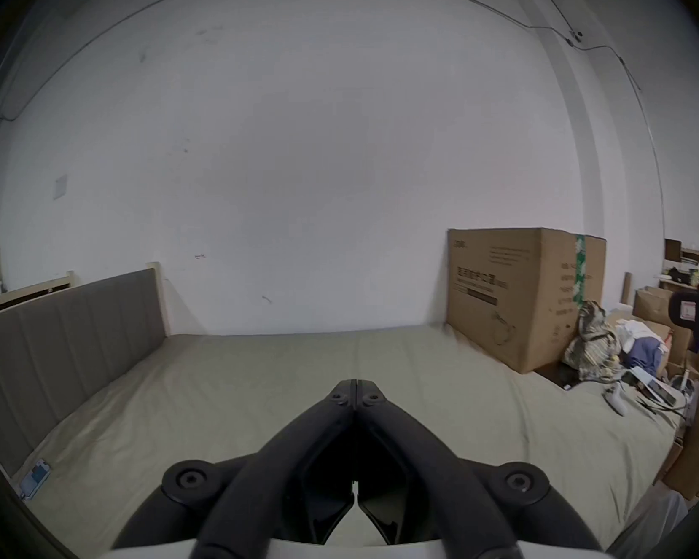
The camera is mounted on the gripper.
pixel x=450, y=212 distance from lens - 45.0 inches
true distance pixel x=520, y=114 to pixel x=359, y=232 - 56.2 inches
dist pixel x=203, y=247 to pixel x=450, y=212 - 49.3 inches
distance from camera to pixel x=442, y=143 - 42.2 inches
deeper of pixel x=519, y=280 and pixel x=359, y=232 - Pixel x=359, y=232
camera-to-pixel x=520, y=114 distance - 42.5 inches
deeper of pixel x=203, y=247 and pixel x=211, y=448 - Pixel x=203, y=247
